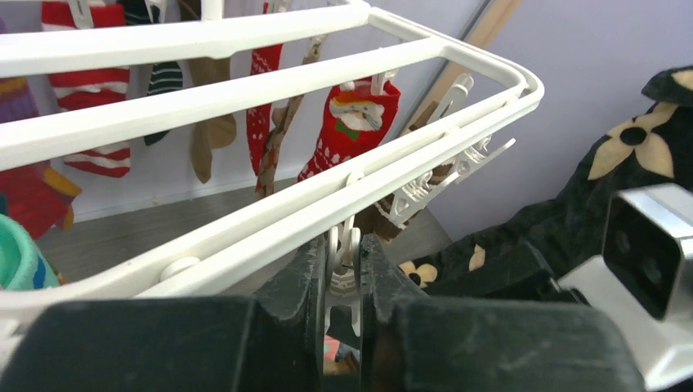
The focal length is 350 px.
Which of the two, the spot at (310, 358) or the spot at (625, 277), is further from the camera?
Options: the spot at (625, 277) | the spot at (310, 358)
the spot at (625, 277)
Which is at a greater distance from the camera, the red Santa sock at (359, 114) or the spot at (101, 240)?
Options: the red Santa sock at (359, 114) | the spot at (101, 240)
the spot at (101, 240)
Does the spot at (688, 189) appear closer to the camera than the spot at (438, 205) in this picture?
Options: No | Yes
Yes
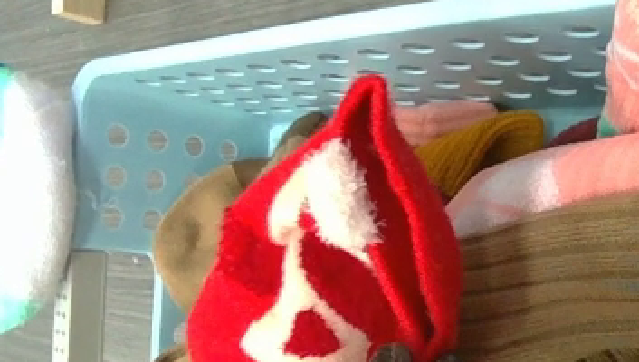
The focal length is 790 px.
Which of the two, the spot at (607, 127) or the spot at (625, 353), is further from the camera?
Options: the spot at (625, 353) | the spot at (607, 127)
the spot at (607, 127)
Which is at a greater distance from the camera, the spot at (183, 266) or the red sock at (308, 281)?
Options: the spot at (183, 266) | the red sock at (308, 281)
the spot at (183, 266)
Does the spot at (82, 55) appear closer to the camera than the spot at (381, 129) in this picture?
Options: Yes | No
No
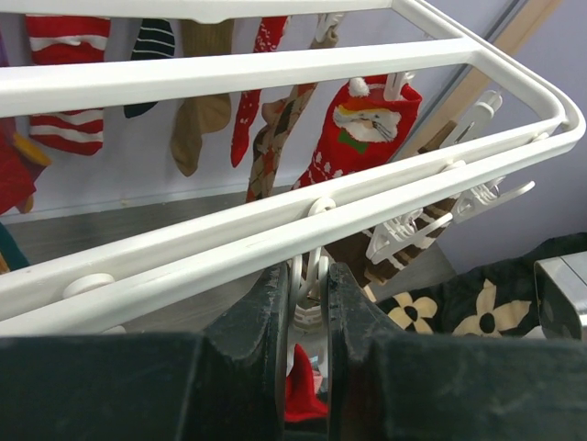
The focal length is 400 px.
Which of the two, the spot at (412, 309) or the spot at (75, 37), is further from the camera?
Options: the spot at (412, 309) | the spot at (75, 37)
the spot at (412, 309)
Which is at a greater distance from the camera, the spot at (99, 141) or the spot at (326, 222)?
Options: the spot at (326, 222) | the spot at (99, 141)
the spot at (99, 141)
Does the spot at (532, 98) appear closer to the camera than the spot at (456, 258) in this picture?
Options: No | Yes
Yes
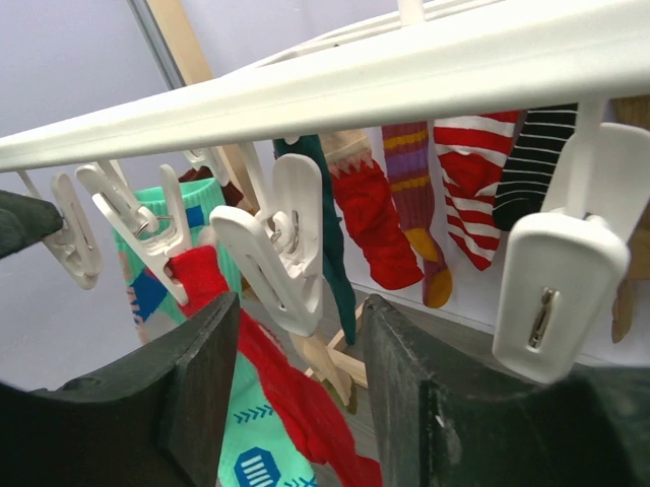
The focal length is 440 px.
Which of the two, the spot at (579, 461) or the spot at (85, 323), is further from the camera?
Options: the spot at (85, 323) | the spot at (579, 461)
the spot at (85, 323)
Which is at a greater distance from the camera, the spot at (467, 288) or the spot at (218, 314)?
Options: the spot at (218, 314) | the spot at (467, 288)
the spot at (467, 288)
Does the spot at (158, 91) appear closer to the camera than the spot at (79, 222) in this picture?
Options: No | Yes
No
